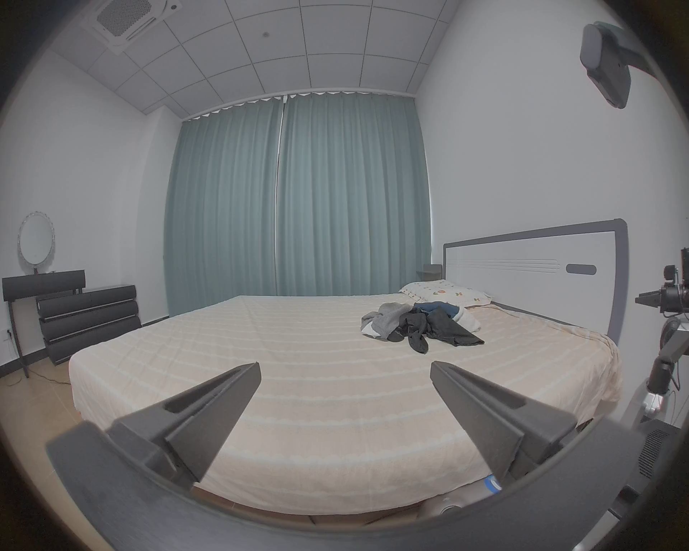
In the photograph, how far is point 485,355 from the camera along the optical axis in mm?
475

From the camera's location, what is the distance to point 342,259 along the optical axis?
192.5cm

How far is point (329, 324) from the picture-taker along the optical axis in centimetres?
86.9

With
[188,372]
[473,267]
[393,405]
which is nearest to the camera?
[393,405]

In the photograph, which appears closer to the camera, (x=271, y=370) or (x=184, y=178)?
(x=271, y=370)

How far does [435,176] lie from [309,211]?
140.4cm

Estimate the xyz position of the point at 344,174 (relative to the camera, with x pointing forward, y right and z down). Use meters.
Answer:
(1.860, 0.008, -1.078)

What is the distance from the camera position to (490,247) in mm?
1015

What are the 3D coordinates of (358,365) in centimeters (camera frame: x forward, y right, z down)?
(51.2, 4.4, 26.5)

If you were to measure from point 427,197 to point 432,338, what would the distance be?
5.898 ft

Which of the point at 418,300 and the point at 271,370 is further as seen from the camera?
the point at 418,300

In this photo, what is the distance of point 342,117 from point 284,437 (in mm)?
2667

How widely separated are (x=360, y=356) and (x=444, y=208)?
5.511ft

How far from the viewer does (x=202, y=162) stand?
179.0 cm

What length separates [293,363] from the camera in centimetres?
51.6

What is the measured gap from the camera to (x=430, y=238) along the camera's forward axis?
6.428 ft

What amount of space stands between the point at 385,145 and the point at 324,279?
1688 mm

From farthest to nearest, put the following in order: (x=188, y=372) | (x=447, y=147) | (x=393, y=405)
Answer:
(x=447, y=147) → (x=188, y=372) → (x=393, y=405)

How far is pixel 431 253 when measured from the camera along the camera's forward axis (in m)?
1.973

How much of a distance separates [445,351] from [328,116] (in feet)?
8.344

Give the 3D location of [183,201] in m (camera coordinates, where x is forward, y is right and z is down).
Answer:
(1.824, -2.058, -0.937)

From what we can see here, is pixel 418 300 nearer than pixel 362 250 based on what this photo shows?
Yes

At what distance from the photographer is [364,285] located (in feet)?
6.401
